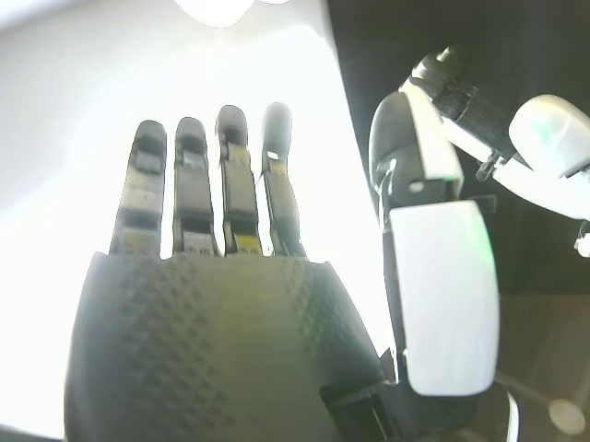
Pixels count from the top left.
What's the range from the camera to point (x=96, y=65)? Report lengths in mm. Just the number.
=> 248
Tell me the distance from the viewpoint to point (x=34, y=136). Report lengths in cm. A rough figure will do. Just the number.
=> 24
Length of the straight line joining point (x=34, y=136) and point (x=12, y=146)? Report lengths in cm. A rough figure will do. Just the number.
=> 2
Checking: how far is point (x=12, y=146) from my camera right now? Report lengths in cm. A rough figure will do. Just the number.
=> 24
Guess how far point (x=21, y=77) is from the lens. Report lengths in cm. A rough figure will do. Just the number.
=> 22
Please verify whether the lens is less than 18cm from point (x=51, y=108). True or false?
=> false
